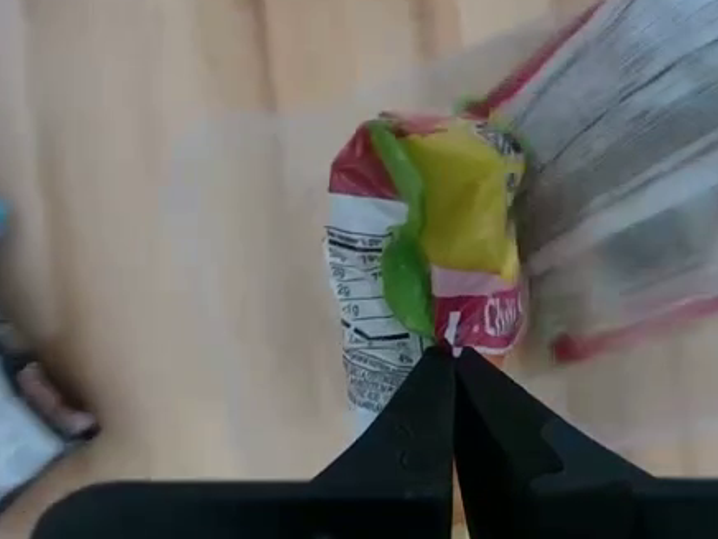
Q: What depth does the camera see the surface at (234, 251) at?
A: 26.8 cm from the camera.
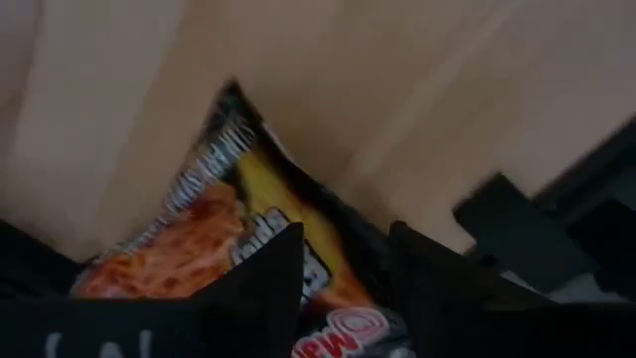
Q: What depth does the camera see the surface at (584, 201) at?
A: 14.7 cm from the camera.
